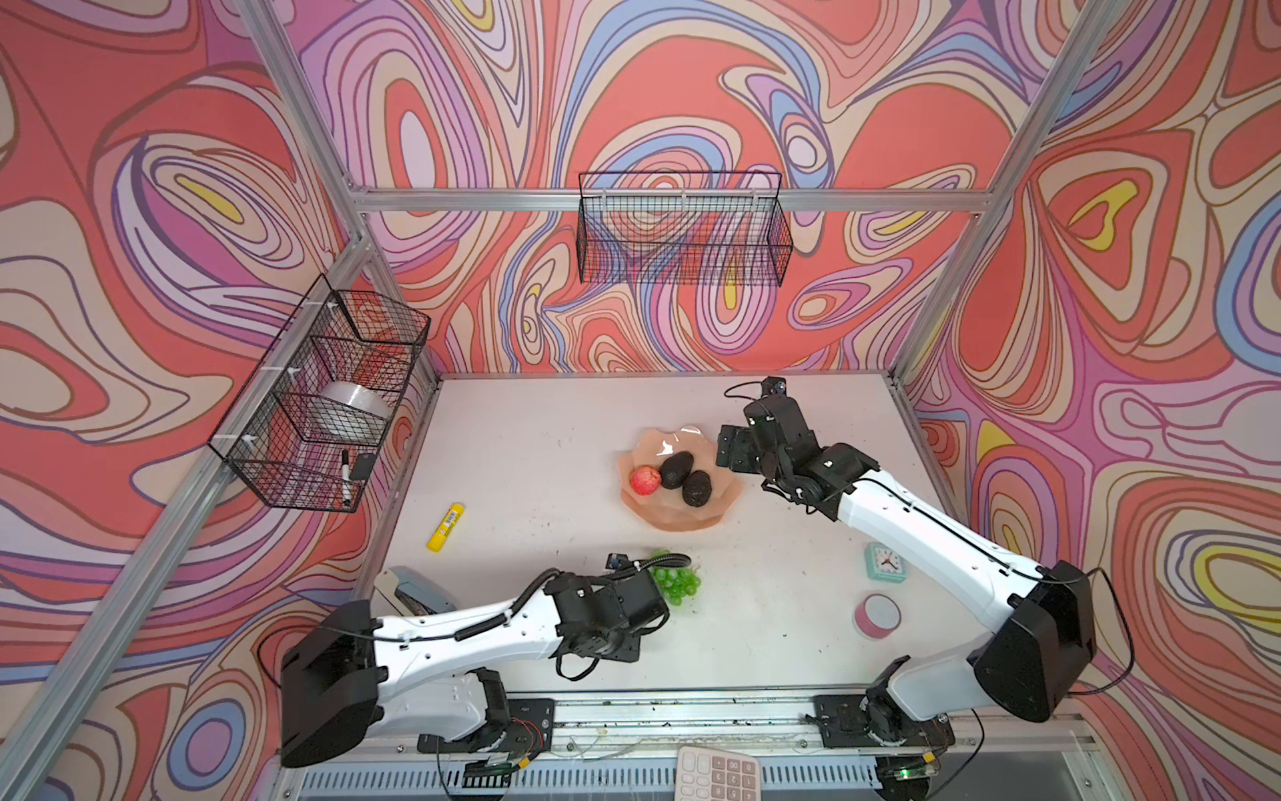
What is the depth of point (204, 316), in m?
0.624
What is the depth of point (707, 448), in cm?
104.6
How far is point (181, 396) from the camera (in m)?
0.593
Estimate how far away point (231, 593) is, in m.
0.659
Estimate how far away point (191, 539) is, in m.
0.564
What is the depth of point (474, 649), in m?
0.470
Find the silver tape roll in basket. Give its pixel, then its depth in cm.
(363, 405), 75.5 cm
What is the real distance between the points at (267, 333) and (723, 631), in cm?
85.7
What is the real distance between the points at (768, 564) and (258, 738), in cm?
83.6
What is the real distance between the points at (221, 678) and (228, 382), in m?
0.388
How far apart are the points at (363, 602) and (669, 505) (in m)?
0.617
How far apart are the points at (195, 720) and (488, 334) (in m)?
0.837
